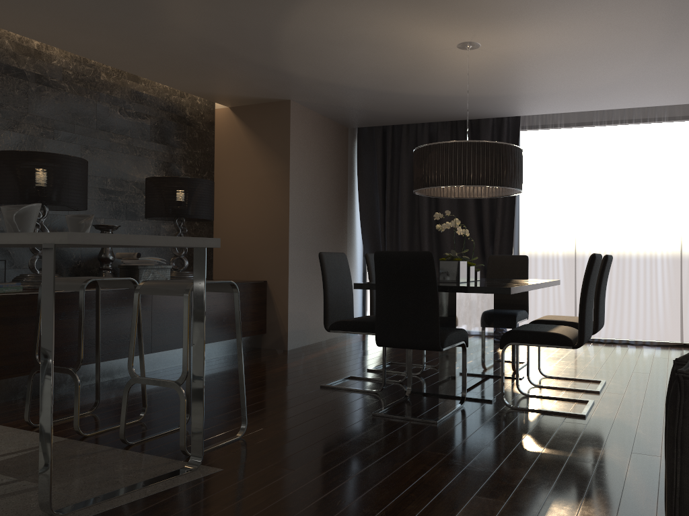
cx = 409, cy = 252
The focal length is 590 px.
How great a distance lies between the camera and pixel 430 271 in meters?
3.30

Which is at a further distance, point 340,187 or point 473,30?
point 340,187

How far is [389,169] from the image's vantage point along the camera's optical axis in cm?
720

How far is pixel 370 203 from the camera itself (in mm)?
7420

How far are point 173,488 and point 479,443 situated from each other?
1.42 metres

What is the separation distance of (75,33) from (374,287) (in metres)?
2.82

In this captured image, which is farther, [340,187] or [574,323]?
[340,187]

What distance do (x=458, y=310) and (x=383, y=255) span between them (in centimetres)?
84

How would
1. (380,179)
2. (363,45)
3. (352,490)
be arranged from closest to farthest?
(352,490) < (363,45) < (380,179)

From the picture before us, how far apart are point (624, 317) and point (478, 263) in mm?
1714

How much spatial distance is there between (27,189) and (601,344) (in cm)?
552

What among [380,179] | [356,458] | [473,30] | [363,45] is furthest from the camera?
[380,179]

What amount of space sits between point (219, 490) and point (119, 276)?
3314 millimetres

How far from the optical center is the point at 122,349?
14.5ft

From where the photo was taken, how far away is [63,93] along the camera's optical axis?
4742mm

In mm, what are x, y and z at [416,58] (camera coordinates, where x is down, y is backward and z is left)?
(-1525, -4663, -59)

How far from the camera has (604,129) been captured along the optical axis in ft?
21.7

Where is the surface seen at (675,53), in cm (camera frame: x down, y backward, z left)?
(-151, -449, -202)

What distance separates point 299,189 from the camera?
6082 millimetres

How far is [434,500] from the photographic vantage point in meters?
2.25

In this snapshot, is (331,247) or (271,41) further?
(331,247)

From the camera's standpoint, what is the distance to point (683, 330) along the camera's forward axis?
6.34m

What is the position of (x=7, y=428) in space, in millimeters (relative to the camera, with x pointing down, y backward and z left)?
(933, -3129, 2129)
